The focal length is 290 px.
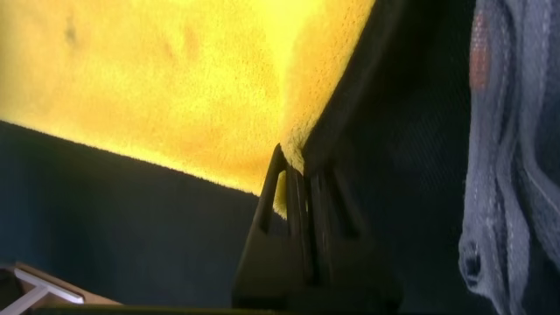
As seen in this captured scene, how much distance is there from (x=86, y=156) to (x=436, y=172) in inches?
9.83

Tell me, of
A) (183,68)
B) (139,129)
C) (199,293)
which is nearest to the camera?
(183,68)

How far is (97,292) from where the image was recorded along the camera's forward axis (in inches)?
11.59

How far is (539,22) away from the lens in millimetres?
84

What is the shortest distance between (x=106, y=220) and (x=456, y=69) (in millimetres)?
276

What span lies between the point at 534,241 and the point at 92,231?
0.311 m

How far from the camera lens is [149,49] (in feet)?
0.522

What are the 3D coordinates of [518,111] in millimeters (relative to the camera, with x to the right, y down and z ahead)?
(85, -17, 99)

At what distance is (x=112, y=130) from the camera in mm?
186

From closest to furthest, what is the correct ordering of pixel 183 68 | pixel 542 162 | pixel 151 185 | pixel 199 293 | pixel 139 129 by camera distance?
pixel 542 162, pixel 183 68, pixel 139 129, pixel 151 185, pixel 199 293

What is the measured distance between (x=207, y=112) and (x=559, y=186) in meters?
0.154

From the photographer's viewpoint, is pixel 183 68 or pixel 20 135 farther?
pixel 20 135

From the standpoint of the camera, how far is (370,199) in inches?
6.36

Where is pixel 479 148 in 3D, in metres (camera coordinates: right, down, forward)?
(0.087, -0.005, 0.122)

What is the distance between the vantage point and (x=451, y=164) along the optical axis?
5.60 inches

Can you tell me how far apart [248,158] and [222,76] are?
0.149 ft

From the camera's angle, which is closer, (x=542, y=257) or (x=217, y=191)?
(x=542, y=257)

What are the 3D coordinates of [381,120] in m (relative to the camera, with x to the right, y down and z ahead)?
(0.053, -0.021, 0.145)

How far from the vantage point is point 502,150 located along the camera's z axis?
0.107 meters

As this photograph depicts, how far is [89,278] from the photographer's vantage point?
0.950ft

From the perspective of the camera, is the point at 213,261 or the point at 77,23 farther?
the point at 213,261

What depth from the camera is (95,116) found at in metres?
0.186

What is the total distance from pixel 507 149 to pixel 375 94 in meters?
0.060
